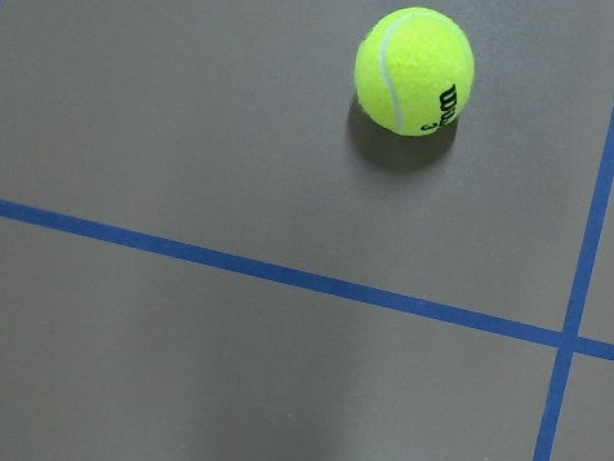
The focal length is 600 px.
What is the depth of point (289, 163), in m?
0.37
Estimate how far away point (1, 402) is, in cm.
36.2
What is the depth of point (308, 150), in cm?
37.3
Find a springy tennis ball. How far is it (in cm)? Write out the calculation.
Position in the image: (413, 61)
Endpoints: (360, 44), (467, 97)
Size in pixels = √((467 - 360)² + (97 - 44)²) = 119 px
Physical size ≈ 6.6 cm
Depth = focal length × physical size / size in pixels = 600 × 6.6 / 119 = 33.3 cm
